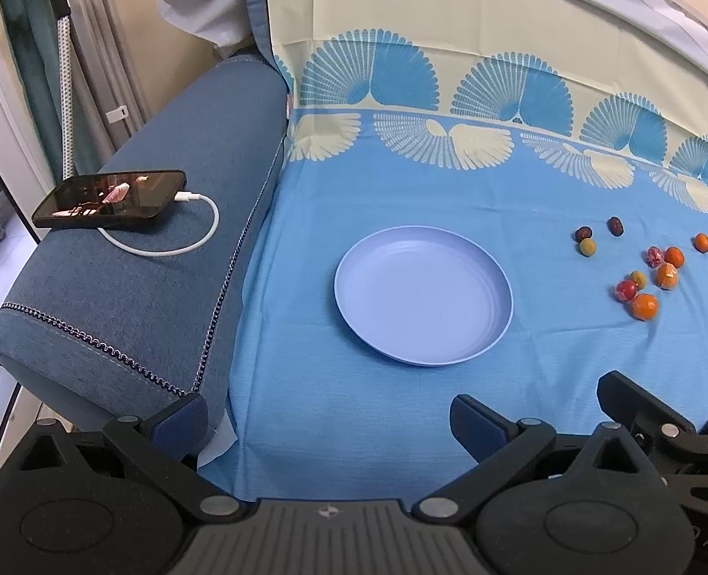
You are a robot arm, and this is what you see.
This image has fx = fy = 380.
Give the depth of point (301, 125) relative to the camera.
66.1 centimetres
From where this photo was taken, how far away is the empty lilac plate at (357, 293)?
41.4 centimetres
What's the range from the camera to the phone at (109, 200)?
28.3 centimetres
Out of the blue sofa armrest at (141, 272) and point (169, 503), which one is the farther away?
the blue sofa armrest at (141, 272)
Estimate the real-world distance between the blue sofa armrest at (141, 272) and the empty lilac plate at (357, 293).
22.9 centimetres
